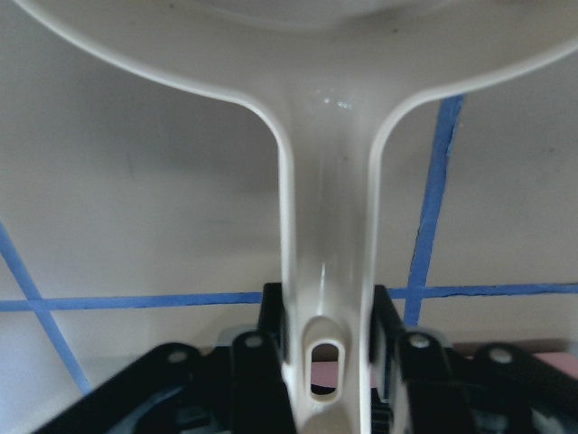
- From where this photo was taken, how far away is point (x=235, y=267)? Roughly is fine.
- It's 0.23 m away.
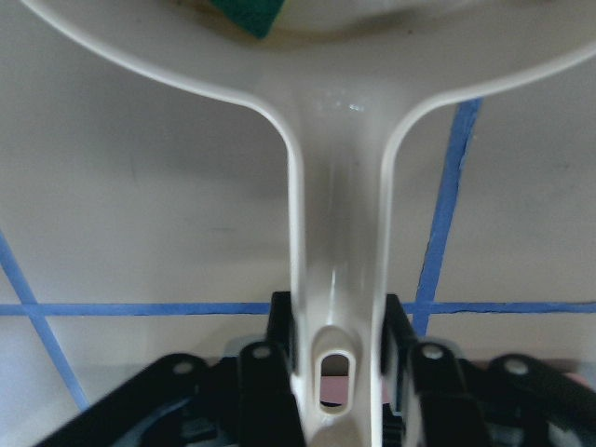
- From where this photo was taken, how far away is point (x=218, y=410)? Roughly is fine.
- It's 0.10 m away.
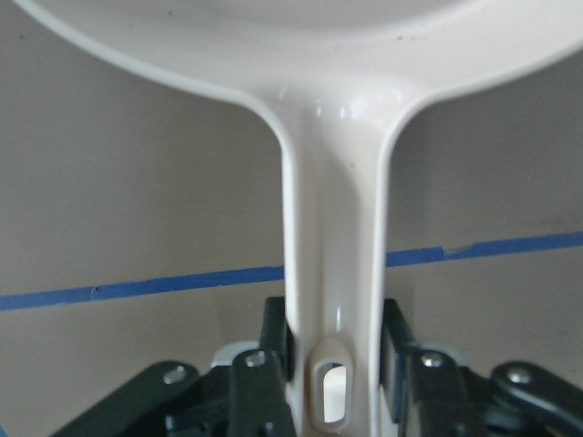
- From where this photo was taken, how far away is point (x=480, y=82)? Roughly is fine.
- It's 0.13 m away.
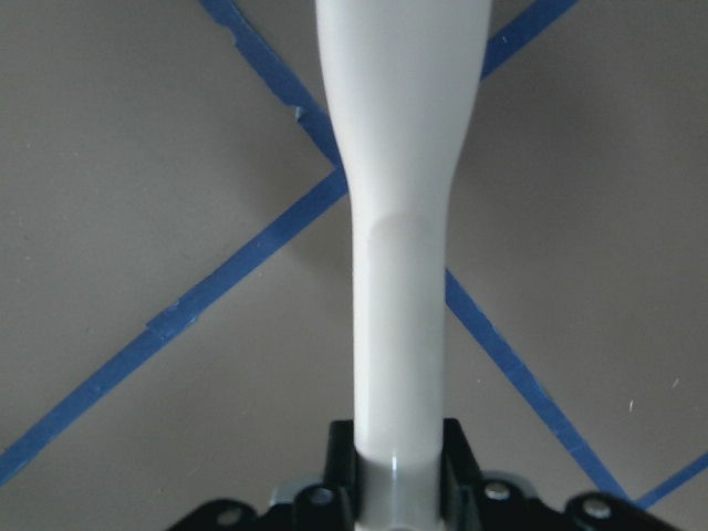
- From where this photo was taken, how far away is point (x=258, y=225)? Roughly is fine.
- It's 0.19 m away.
